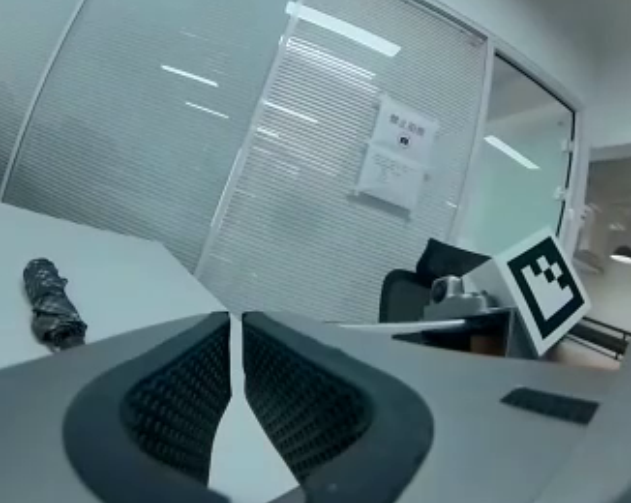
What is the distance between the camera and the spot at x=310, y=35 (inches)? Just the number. 43.7
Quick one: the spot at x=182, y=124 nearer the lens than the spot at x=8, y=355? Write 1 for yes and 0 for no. 0
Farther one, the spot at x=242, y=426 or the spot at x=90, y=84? spot at x=90, y=84
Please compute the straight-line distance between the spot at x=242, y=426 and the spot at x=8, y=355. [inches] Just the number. 13.7
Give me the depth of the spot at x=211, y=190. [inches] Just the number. 45.2
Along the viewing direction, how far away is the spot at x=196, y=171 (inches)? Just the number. 43.8
